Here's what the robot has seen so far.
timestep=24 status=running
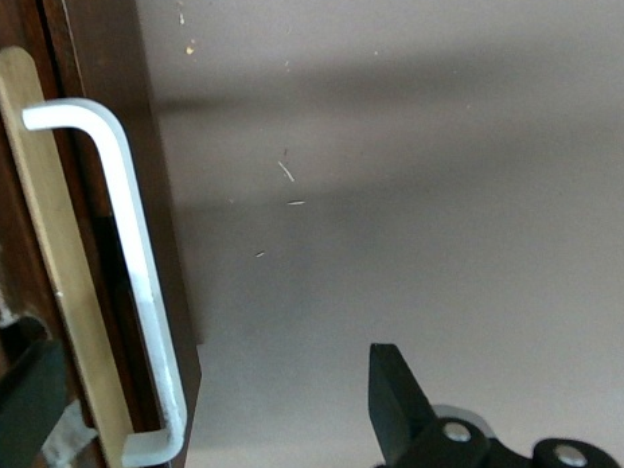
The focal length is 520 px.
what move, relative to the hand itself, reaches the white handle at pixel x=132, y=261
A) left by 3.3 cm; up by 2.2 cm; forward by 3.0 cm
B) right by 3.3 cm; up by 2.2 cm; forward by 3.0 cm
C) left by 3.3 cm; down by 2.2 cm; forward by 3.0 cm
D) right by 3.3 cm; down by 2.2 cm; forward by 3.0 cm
A

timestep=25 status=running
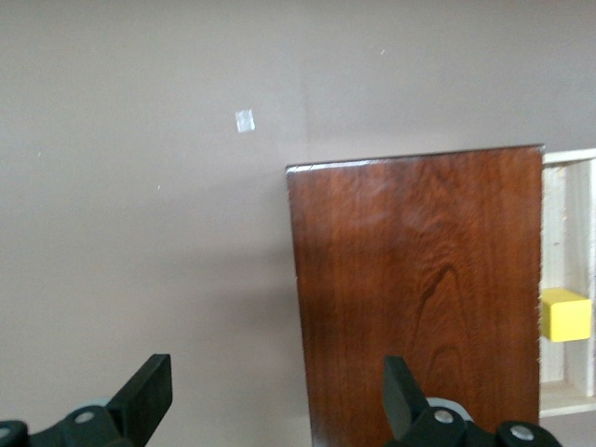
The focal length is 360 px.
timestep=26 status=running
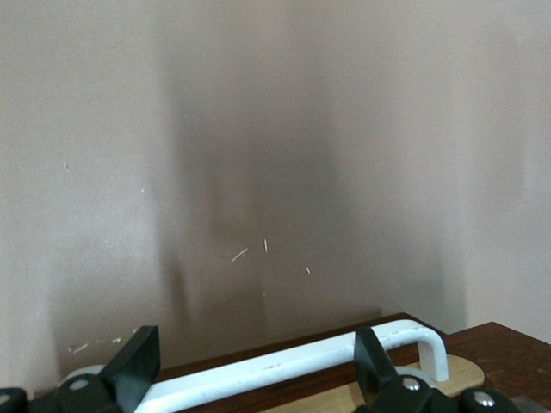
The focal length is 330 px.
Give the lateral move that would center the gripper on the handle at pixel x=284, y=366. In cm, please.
Right by 1.3 cm.

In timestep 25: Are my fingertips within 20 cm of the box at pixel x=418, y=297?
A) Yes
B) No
B

